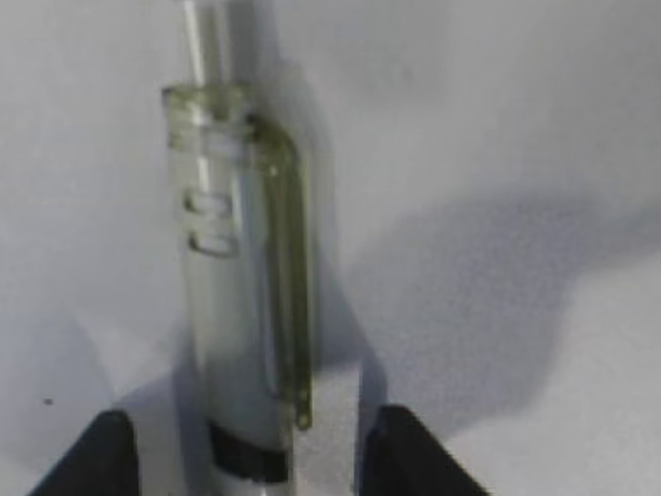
Query: What depth would a depth sensor at the camera report for the point at (538, 451)?
[A] 91 centimetres
[B] 24 centimetres
[C] 12 centimetres
[D] 47 centimetres
Result: [C] 12 centimetres
Query: Estimate the camera's range to the point at (415, 243).
[A] 11 centimetres
[B] 6 centimetres
[C] 20 centimetres
[D] 35 centimetres
Result: [A] 11 centimetres
Query: The point at (68, 441) is how far from the camera?
[A] 12 centimetres
[B] 7 centimetres
[C] 21 centimetres
Result: [A] 12 centimetres
Query: Range to the point at (642, 111)?
[A] 11 centimetres
[B] 6 centimetres
Result: [A] 11 centimetres
